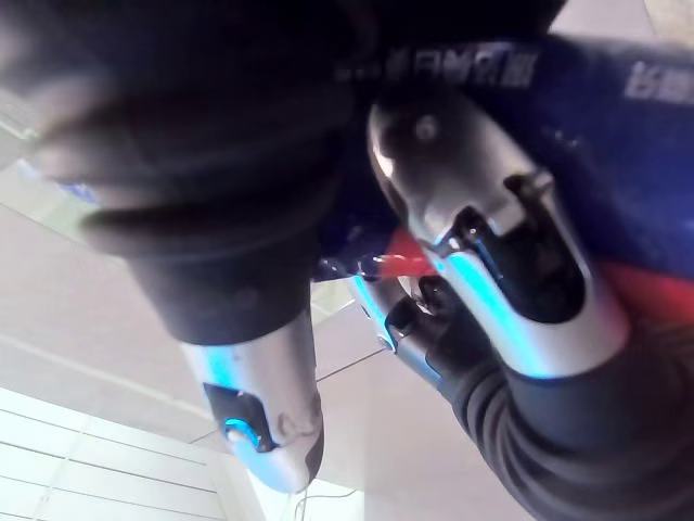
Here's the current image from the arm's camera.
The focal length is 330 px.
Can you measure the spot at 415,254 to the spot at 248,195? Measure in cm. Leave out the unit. 5.8
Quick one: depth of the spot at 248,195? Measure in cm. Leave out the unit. 6.1
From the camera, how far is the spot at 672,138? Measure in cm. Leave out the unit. 7.3
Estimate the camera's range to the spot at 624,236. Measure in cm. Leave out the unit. 8.2
